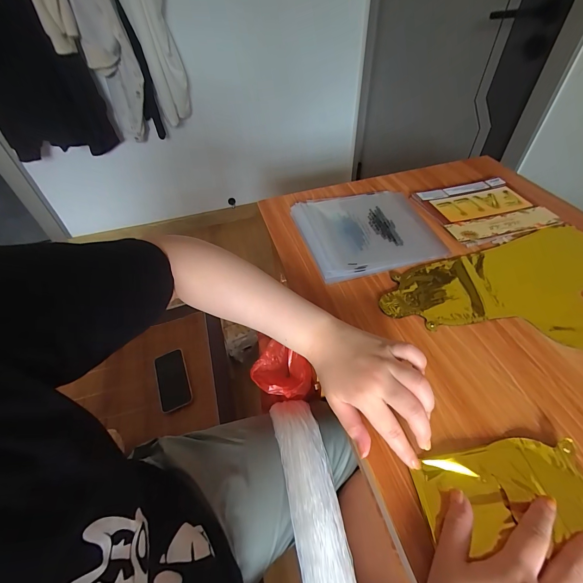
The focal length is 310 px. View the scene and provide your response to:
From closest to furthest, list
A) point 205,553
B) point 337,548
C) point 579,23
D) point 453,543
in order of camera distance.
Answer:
point 453,543
point 205,553
point 337,548
point 579,23

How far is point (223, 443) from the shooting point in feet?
1.650

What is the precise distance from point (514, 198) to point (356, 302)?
39.8 cm

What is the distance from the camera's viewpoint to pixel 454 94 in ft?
4.357

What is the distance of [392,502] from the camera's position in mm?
278

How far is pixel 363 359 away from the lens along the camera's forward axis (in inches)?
12.21

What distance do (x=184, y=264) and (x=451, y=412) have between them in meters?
0.342

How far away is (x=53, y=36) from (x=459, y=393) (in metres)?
1.437

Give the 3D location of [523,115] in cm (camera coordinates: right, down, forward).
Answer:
(59.5, -45.1, 79.1)

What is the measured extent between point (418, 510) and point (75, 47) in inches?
58.39

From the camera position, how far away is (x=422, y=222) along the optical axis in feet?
1.803

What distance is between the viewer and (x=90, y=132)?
4.046 feet

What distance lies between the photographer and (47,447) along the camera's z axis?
0.726 ft

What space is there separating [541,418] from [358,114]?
1564mm

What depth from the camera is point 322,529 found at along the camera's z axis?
0.436m

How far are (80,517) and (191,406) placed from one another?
47.5cm

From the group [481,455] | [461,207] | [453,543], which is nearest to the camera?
[453,543]

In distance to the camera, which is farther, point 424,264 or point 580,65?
point 580,65

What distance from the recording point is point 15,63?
1.009 m

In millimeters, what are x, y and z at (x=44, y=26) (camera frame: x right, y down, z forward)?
(-751, -807, 939)

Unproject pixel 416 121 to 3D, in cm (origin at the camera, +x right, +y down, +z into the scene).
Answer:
(59.5, -81.2, 147.3)

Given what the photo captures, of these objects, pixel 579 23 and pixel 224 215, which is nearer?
pixel 579 23

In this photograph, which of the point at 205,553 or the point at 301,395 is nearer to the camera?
the point at 205,553
